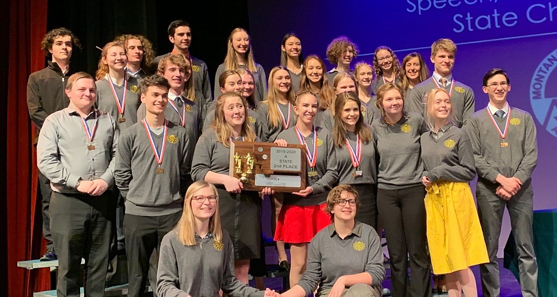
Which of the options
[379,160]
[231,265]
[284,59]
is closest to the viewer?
[231,265]

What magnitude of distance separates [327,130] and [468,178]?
3.68 ft

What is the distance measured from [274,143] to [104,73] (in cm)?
174

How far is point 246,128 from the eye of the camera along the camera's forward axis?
4.75 metres

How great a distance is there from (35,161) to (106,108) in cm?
161

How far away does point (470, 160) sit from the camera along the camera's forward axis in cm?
472

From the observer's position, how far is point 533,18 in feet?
22.6

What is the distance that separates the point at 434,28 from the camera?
7.33 metres

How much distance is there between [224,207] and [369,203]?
3.66ft

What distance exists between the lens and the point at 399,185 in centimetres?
478

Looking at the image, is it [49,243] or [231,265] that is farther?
[49,243]

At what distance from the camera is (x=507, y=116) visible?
16.6 ft

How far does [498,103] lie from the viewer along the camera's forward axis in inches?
200

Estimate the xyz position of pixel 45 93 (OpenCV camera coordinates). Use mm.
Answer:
(-2011, -475, 5523)

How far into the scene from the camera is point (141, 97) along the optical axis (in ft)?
15.5

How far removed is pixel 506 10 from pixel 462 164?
2999 mm

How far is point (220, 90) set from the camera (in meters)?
5.50

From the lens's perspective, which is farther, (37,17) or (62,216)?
(37,17)

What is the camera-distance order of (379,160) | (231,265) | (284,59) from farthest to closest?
(284,59) > (379,160) > (231,265)

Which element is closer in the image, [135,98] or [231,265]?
[231,265]

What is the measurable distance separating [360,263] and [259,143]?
3.65 ft

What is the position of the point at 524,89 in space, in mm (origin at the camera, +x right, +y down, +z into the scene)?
(2744, -656, 7125)

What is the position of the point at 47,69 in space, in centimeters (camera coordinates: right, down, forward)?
(-202, -69, 559)
